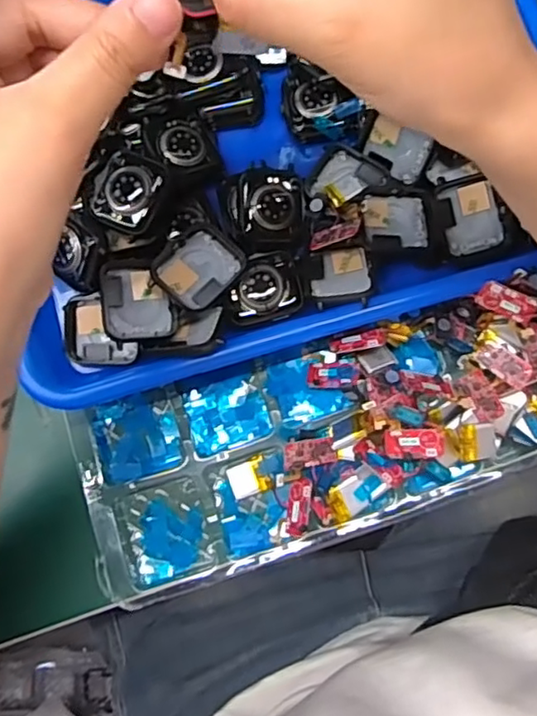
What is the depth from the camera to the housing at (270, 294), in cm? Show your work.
Opposite edges: (229, 294), (303, 294)
True span across the line of sight ≈ 3.9 cm
Apparent span = 303 − 229 = 74 px
Focal length ≈ 620 px
Depth = focal length × true span ÷ apparent span = 620 × 3.9 ÷ 74 = 32.7 cm
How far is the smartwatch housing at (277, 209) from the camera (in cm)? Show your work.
Opposite edges: (272, 169), (272, 249)
True span across the line of sight ≈ 4.3 cm
Apparent span = 249 − 169 = 80 px
Depth = focal length × true span ÷ apparent span = 620 × 4.3 ÷ 80 = 33.3 cm
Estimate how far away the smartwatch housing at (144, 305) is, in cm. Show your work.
Opposite edges: (102, 311), (178, 311)
True span across the line of sight ≈ 3.8 cm
Apparent span = 178 − 102 = 76 px
Depth = focal length × true span ÷ apparent span = 620 × 3.8 ÷ 76 = 31.0 cm
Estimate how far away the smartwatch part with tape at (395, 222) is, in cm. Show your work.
Opposite edges: (362, 221), (428, 221)
True span across the line of sight ≈ 3.5 cm
Apparent span = 428 − 362 = 66 px
Depth = focal length × true span ÷ apparent span = 620 × 3.5 ÷ 66 = 32.9 cm
